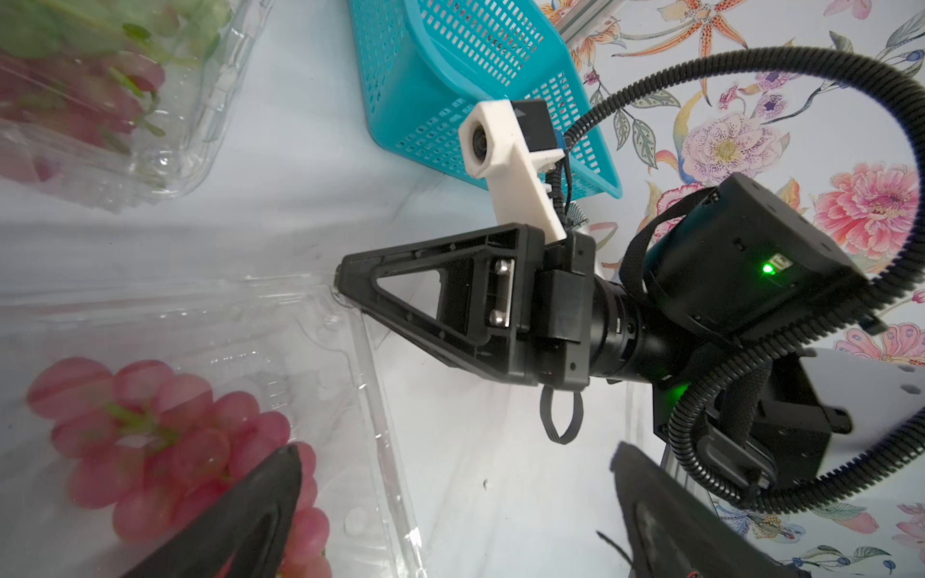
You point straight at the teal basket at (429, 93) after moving 1.9 cm left and 9.6 cm up.
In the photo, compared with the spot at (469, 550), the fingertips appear higher.
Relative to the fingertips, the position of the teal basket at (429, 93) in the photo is higher.
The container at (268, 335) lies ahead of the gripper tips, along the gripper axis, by 8.1 cm.
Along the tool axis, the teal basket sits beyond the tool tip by 18.2 cm.
